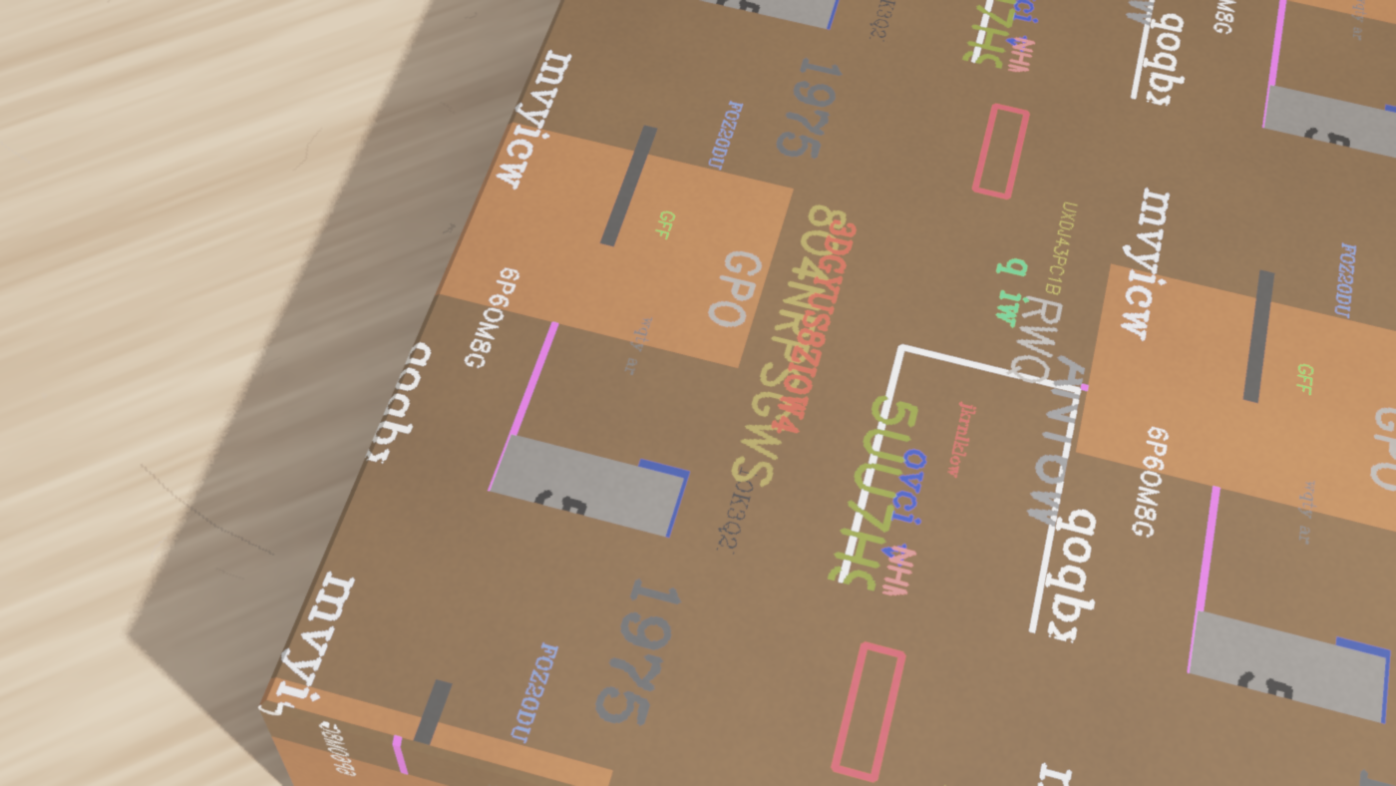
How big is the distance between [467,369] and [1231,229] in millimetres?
102

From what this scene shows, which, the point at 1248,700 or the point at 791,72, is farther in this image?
the point at 791,72

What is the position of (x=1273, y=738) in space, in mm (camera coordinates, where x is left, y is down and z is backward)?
(-64, 38, -201)

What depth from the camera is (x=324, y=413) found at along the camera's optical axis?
258 millimetres

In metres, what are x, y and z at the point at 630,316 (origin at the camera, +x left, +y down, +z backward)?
(0.008, -0.010, -0.228)

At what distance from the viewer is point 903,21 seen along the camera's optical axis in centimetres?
25.6

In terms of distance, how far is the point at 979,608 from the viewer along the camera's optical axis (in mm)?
209

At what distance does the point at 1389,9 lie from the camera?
261 mm

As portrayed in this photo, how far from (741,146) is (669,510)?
0.056 metres

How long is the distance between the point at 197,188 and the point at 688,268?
90mm

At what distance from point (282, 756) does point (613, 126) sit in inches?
3.65

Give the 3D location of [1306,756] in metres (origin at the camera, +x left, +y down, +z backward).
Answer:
(-0.067, 0.040, -0.201)

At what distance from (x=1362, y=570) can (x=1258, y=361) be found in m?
0.030

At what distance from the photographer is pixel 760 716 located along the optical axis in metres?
0.201

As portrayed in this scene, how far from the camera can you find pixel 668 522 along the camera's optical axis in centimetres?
21.3

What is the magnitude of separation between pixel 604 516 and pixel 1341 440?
91 millimetres

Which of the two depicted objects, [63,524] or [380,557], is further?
[63,524]

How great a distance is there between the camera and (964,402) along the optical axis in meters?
0.223

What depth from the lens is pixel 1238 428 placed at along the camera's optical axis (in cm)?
22.3

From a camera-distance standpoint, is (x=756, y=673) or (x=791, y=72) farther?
(x=791, y=72)

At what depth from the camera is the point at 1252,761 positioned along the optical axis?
20.0 centimetres
